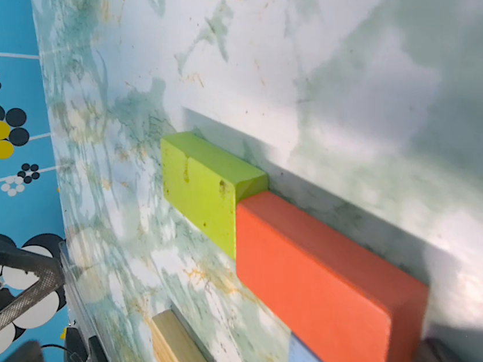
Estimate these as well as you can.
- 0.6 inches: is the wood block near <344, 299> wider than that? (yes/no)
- Yes.
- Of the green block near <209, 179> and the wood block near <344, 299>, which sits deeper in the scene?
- The green block.
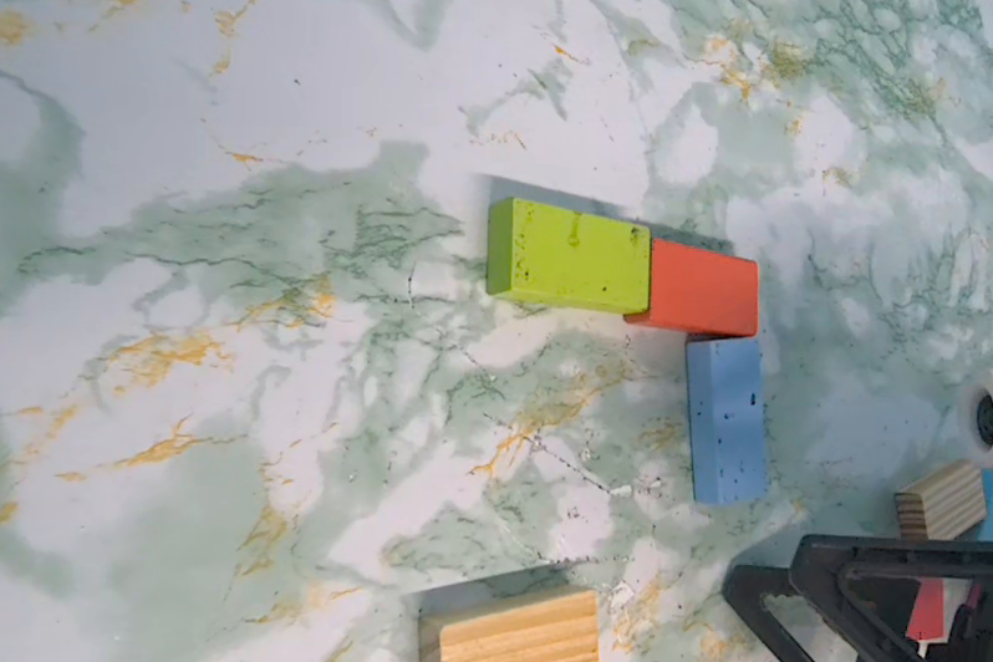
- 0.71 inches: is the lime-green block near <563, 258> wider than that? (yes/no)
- Yes.
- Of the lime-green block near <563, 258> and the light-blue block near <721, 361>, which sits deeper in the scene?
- The light-blue block.
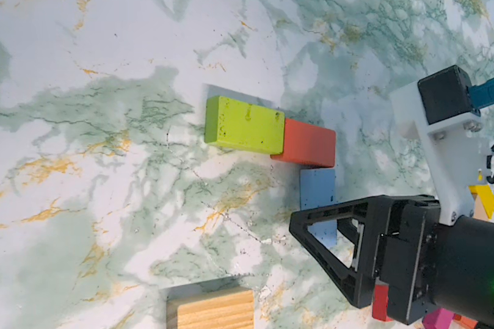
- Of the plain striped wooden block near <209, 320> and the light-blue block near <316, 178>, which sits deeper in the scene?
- The light-blue block.
